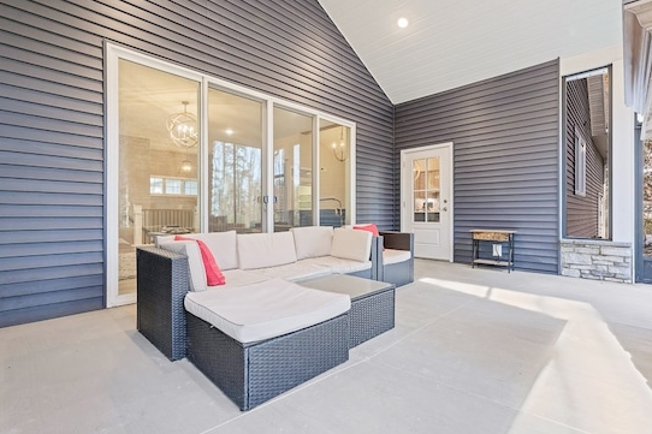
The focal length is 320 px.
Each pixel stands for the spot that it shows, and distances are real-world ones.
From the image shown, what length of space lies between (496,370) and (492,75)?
509cm

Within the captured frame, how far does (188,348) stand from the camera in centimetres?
207

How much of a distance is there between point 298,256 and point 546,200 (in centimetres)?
389

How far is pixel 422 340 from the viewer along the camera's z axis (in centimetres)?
235

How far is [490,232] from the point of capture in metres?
5.08

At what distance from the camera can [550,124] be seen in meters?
4.73

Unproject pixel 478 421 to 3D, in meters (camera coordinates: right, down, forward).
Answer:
(0.69, 0.93, 1.44)

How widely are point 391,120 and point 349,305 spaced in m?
5.58

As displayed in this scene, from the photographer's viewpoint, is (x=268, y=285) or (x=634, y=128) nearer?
(x=268, y=285)

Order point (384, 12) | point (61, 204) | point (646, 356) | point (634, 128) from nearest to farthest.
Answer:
point (646, 356), point (61, 204), point (634, 128), point (384, 12)

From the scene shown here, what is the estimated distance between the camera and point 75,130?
116 inches

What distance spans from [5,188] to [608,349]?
4.77 meters

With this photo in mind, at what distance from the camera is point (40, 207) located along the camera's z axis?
2806 mm

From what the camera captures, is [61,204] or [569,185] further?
[569,185]

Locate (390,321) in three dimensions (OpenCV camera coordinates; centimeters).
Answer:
(52, 84, 255)

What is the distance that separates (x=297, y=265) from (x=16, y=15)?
3294 mm

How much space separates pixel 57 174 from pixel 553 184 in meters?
6.14

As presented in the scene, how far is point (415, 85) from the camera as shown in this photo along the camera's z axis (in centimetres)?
607

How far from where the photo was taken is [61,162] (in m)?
2.90

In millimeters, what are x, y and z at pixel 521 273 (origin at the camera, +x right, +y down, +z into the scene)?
(3008, 866, 4832)

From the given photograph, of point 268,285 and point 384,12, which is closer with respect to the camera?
point 268,285

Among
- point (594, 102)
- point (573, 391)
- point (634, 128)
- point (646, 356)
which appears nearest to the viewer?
point (573, 391)

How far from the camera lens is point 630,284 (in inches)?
161
